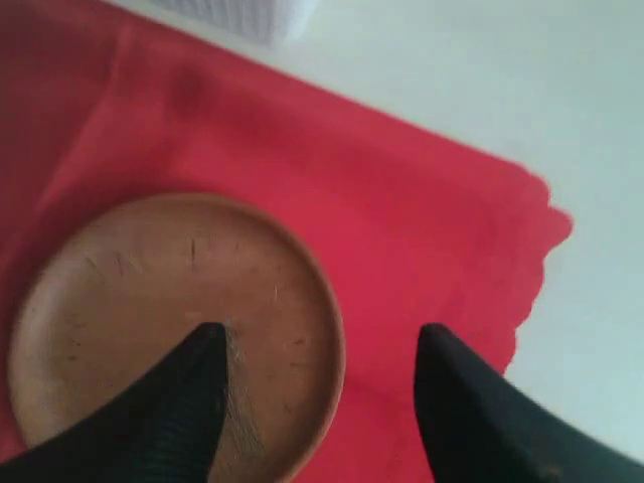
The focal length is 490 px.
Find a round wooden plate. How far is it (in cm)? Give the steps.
Position in the image: (166, 264)
Opposite edges: (25, 301), (343, 363)
Apparent span = sqrt((343 - 25)^2 + (363 - 301)^2) = 324 px
Physical span ≈ 14.6 cm
Depth = focal length * physical span / apparent span = 490 * 14.6 / 324 = 22.1 cm
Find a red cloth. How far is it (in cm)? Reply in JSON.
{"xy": [426, 228], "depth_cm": 24.9}
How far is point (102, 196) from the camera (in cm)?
24.5
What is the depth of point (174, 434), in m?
0.08
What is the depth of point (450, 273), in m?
0.24
